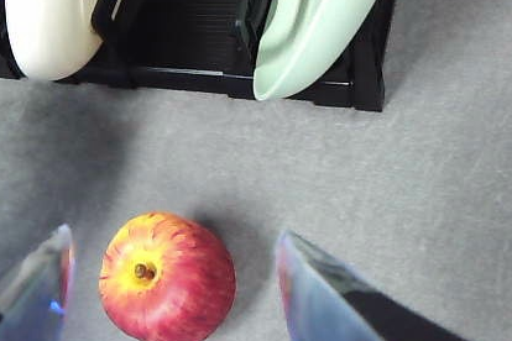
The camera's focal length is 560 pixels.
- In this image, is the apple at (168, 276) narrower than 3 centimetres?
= no
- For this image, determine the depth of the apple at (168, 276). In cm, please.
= 27.6
